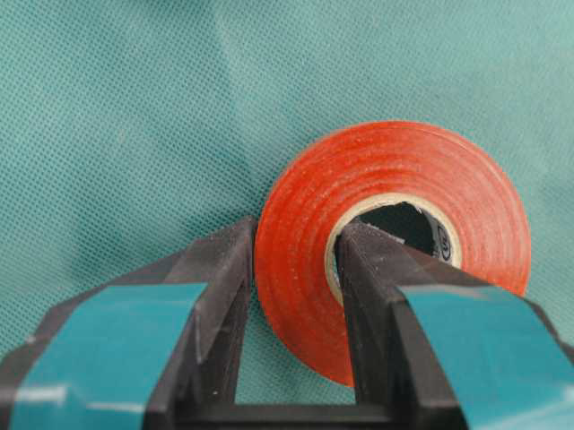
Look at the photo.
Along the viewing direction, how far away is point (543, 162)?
It's roughly 178 millimeters from the lens.
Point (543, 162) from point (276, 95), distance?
It comes to 86 millimeters.
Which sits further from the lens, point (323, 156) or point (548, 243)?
Point (548, 243) is further.
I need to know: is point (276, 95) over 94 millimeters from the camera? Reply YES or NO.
YES
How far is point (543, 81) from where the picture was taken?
It's about 177 millimeters away.
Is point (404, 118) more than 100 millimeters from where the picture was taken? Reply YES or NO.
YES
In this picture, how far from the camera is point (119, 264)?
It's 173 millimeters away.
